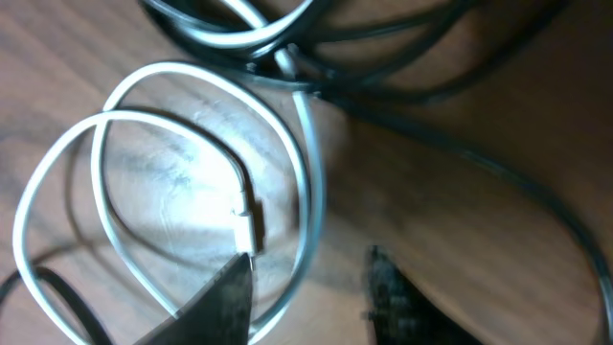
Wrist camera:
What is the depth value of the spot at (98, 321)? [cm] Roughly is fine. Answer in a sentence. From where the picture was taken, the spot at (98, 321) is about 14 cm away.
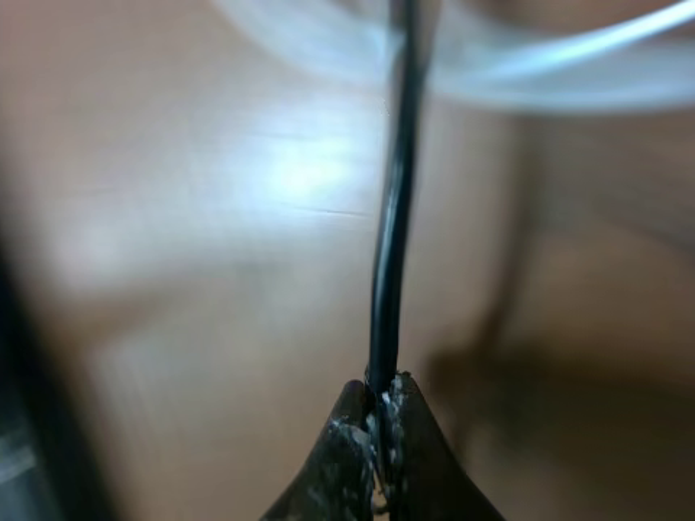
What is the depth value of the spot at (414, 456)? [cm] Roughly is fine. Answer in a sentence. From where the picture was taken, the spot at (414, 456) is about 6 cm away.
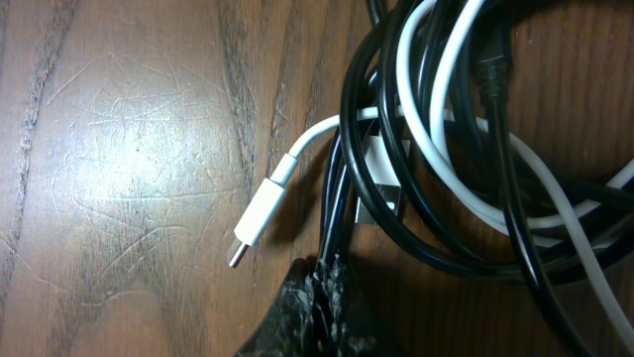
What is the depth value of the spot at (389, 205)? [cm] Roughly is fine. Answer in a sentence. From where the picture was taken, the spot at (389, 205) is about 9 cm away.
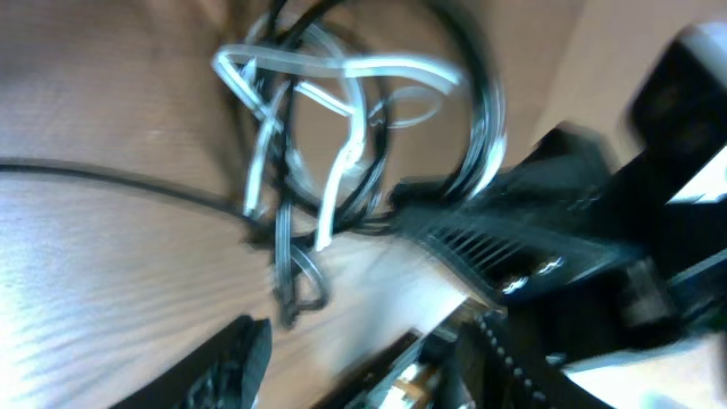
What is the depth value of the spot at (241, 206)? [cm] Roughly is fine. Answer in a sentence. From where the picture was taken, the spot at (241, 206) is about 22 cm away.
